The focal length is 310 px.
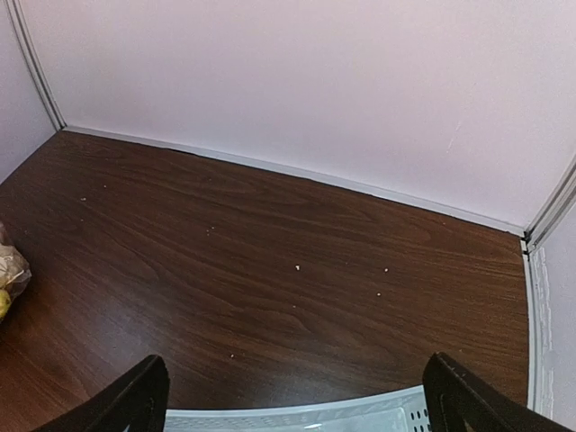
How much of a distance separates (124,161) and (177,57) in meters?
0.236

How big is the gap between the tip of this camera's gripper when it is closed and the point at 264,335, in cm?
24.2

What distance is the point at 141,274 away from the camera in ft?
1.219

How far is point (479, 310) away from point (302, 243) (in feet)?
0.823

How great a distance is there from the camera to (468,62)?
298 mm

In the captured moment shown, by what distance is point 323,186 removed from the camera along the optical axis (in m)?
0.477

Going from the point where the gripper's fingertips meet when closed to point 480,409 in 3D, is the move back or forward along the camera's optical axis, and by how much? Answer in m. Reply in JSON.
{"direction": "back", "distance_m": 0.035}

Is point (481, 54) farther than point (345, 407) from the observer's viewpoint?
Yes

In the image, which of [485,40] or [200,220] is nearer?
[485,40]

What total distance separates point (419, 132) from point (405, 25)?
151 millimetres

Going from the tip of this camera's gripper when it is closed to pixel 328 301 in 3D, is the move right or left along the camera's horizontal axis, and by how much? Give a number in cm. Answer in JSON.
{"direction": "right", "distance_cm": 4.1}

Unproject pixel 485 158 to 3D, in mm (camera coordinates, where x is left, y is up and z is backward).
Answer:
(-278, 80, -374)

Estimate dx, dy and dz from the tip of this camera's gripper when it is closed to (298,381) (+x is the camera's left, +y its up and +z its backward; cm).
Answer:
(-0.5, -11.8, -19.1)

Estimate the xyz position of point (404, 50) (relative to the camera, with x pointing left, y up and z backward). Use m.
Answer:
(-0.138, 0.201, -0.322)

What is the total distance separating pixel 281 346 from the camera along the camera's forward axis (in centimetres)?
31.0

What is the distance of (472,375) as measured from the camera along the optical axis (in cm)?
7.1

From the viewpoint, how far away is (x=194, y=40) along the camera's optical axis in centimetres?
40.9

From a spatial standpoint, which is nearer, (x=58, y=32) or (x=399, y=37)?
(x=399, y=37)

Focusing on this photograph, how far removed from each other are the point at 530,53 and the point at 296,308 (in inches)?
16.53

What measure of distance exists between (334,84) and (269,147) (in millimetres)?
166

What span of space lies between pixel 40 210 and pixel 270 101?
48.9cm

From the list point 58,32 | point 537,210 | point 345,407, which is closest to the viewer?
point 345,407

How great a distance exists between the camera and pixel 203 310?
0.338m

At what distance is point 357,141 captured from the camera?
44.2cm

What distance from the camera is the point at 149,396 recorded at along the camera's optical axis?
77mm

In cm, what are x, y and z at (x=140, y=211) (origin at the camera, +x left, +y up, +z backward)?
(24.2, 0.4, -44.7)

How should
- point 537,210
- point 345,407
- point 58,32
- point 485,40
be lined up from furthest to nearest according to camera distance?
point 58,32, point 537,210, point 485,40, point 345,407
